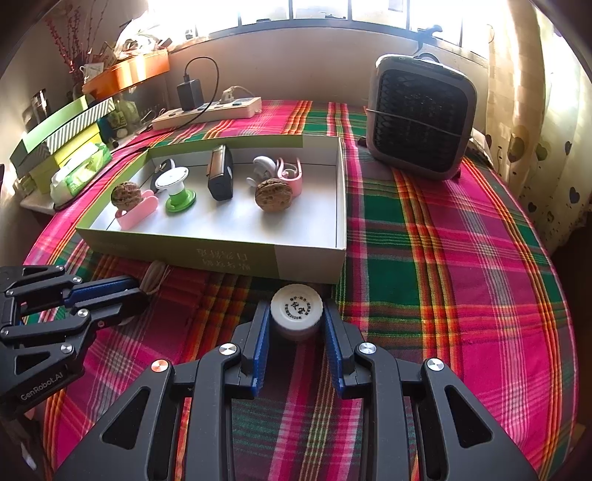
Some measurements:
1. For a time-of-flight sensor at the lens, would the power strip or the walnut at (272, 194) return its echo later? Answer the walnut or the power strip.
the power strip
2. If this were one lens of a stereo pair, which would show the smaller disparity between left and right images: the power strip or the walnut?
the power strip
